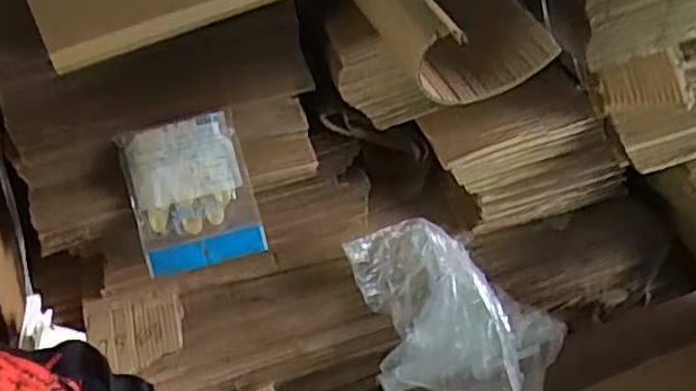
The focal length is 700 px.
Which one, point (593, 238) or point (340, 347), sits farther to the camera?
point (593, 238)

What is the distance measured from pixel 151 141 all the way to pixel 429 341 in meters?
0.412

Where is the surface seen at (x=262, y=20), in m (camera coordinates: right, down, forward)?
(-0.084, -0.171, 0.686)

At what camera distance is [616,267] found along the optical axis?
0.996 metres

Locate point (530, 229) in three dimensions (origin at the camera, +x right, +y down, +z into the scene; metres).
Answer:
(0.242, 0.045, 0.938)

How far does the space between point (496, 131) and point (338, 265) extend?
25.4cm

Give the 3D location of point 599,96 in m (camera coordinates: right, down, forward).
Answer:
(0.279, -0.110, 0.794)

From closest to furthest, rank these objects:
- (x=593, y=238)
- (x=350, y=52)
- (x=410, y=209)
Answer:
(x=350, y=52), (x=410, y=209), (x=593, y=238)

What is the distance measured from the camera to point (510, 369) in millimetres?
792

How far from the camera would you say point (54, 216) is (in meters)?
0.813

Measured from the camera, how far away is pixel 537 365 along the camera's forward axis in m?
0.809

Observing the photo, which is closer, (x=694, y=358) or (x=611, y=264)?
(x=694, y=358)

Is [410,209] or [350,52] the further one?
[410,209]

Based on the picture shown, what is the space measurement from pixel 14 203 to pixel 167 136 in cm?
21.8

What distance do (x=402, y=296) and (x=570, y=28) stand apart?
0.375 m

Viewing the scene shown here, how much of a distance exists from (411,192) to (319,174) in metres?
0.168

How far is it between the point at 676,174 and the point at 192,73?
23.73 inches

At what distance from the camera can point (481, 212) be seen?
2.929ft

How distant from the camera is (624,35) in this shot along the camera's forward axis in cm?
79.3

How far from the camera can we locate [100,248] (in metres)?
0.806

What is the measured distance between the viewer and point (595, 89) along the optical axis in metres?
0.812

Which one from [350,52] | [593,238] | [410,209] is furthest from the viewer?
[593,238]

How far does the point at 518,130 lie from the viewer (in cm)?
86.0
